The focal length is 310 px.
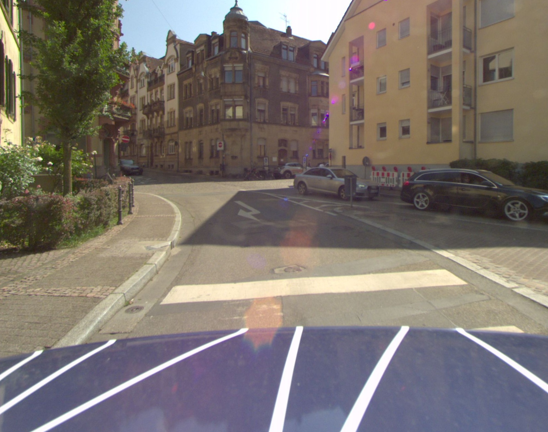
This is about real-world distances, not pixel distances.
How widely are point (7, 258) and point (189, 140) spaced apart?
32137 millimetres

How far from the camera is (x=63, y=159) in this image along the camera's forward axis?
36.8 ft

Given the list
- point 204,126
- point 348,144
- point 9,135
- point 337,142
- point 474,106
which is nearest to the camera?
point 9,135

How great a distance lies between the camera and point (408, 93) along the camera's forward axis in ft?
51.1

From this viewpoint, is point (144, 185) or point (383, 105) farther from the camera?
point (144, 185)

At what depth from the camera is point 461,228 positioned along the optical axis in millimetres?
7350

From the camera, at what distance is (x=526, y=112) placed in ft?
39.9

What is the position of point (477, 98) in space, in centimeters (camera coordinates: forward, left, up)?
(1368, -988, 566)

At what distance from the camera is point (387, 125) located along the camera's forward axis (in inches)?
671

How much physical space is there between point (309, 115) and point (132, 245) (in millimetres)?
29815

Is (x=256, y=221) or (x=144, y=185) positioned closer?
(x=256, y=221)

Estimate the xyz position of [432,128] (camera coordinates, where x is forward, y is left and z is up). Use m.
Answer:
(15.31, -8.40, 4.57)

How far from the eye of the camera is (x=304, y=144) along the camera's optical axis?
3330 cm

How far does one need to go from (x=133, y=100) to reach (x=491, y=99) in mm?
48539

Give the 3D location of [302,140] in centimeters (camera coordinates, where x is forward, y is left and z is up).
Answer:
(3304, -318, 823)

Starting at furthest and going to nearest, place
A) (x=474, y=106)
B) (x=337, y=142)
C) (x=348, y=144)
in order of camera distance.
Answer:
1. (x=337, y=142)
2. (x=348, y=144)
3. (x=474, y=106)

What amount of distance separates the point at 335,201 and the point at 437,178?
4.75 meters

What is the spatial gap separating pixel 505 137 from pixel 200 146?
93.0 ft

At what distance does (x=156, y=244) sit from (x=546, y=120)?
49.8 ft

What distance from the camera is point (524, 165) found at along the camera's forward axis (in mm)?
12605

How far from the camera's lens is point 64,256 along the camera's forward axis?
228 inches

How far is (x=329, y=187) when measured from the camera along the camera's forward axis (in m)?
13.8

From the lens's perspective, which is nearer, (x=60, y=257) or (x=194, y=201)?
(x=60, y=257)
